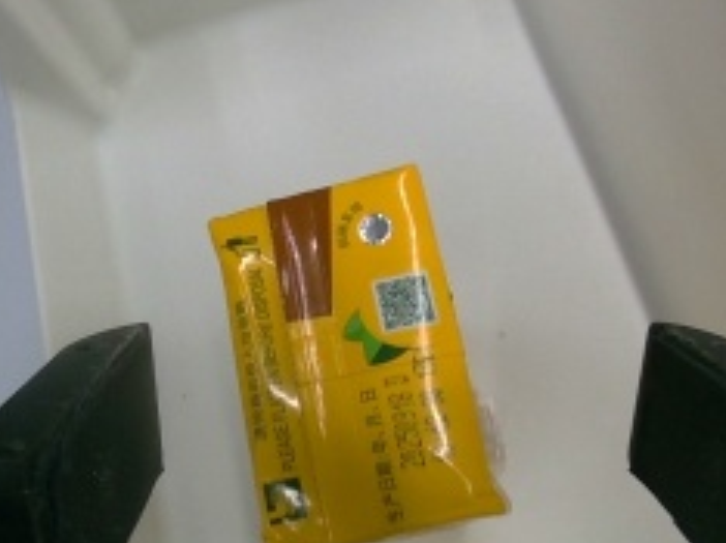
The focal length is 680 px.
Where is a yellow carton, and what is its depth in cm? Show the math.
Pixel: (358, 395)
Opposite edges: (303, 196), (387, 534)
Size in the image = sqrt((387 - 303)^2 + (534 - 196)^2) = 348 px
True size ≈ 6.0 cm
Depth = focal length * true size / size in the image = 680 * 6.0 / 348 = 11.7 cm
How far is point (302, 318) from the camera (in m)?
0.12
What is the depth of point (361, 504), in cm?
10.9
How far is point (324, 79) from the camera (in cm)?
25.1
